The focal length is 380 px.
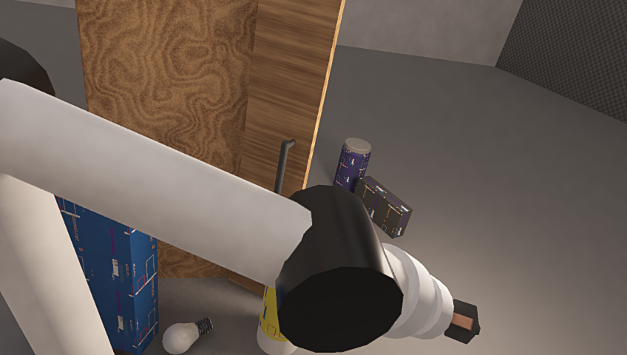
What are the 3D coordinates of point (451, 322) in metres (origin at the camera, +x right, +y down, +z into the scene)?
(0.122, 0.128, 0.336)

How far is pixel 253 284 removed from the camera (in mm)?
731

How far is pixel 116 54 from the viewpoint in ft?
1.67

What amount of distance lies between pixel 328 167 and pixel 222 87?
721mm

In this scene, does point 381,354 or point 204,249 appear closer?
point 204,249

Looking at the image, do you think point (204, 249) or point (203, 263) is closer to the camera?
point (204, 249)

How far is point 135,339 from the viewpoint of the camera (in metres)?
0.56

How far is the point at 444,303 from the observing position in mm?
316

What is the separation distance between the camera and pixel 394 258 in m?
0.29

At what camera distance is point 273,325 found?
1.972 ft

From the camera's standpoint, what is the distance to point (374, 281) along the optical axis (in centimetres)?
21.1

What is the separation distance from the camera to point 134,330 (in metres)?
0.55

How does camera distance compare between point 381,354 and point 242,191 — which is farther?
point 381,354

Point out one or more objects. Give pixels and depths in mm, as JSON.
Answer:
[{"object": "bulb", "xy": [185, 335], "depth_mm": 591}, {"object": "jar", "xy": [352, 163], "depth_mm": 1074}, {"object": "box", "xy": [383, 206], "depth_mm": 988}]

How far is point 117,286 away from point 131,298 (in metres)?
0.03

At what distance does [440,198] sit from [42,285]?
1103 millimetres

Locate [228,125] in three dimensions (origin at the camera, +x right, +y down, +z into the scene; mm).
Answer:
(-133, -81, 593)

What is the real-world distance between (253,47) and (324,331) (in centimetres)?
41.9
